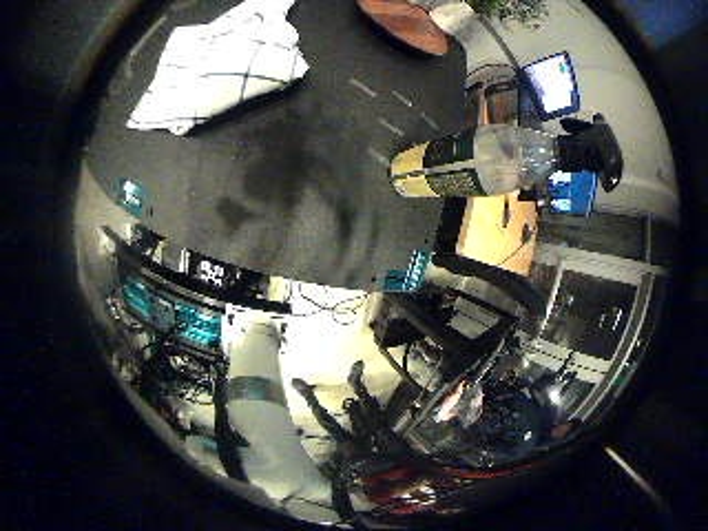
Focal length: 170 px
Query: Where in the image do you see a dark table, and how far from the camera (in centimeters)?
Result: 299,178, 20.1 cm
